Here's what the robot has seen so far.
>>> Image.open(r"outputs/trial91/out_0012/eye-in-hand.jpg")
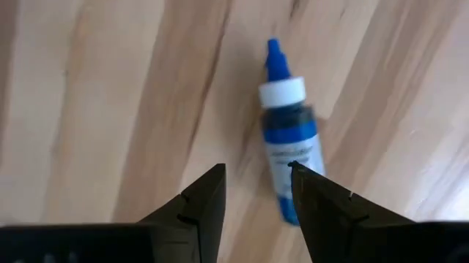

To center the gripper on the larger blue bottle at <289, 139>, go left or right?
Right
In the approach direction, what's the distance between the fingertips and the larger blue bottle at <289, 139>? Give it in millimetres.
~34 mm
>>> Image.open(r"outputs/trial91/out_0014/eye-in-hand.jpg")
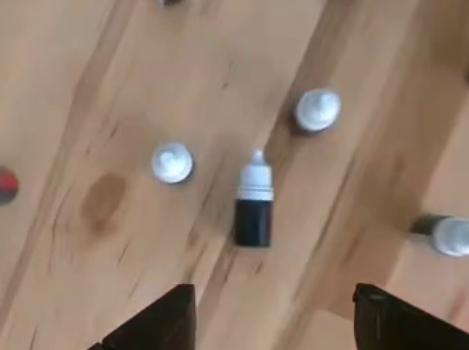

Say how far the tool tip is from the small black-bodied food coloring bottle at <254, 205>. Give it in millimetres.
~111 mm
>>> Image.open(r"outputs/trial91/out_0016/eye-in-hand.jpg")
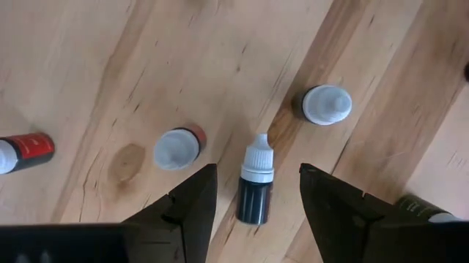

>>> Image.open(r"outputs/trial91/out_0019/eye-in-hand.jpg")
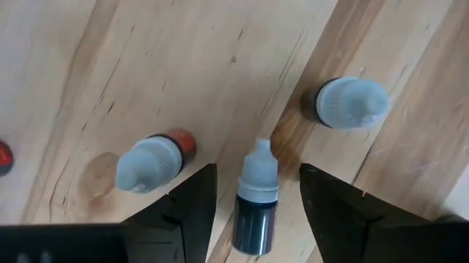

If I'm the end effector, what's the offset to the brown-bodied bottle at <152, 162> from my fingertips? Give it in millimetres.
Left: 38 mm, up: 20 mm, back: 28 mm
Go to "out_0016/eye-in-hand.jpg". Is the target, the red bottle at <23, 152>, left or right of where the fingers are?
Left
